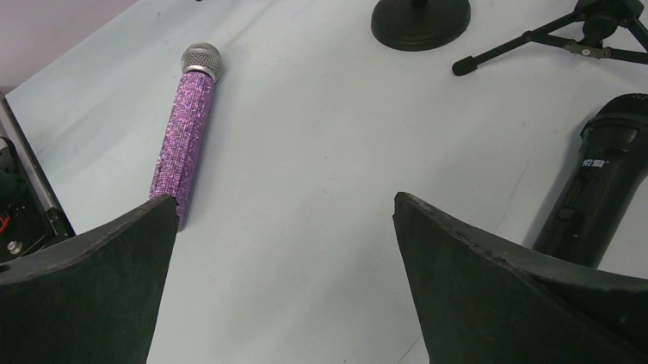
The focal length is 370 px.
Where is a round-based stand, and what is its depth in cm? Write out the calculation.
Position in the image: (410, 28)
Opposite edges: (371, 23), (470, 11)
Size in the image = √((470 - 371)² + (23 - 11)²) = 100 px
Real size ≈ 10.7 cm
Distance from the camera = focal length · real size / size in the image = 370 · 10.7 / 100 = 39.6 cm
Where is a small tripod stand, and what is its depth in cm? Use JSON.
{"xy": [608, 10], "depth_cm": 29.2}
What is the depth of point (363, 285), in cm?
28.6
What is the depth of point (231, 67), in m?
0.48
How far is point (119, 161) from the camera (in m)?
0.44
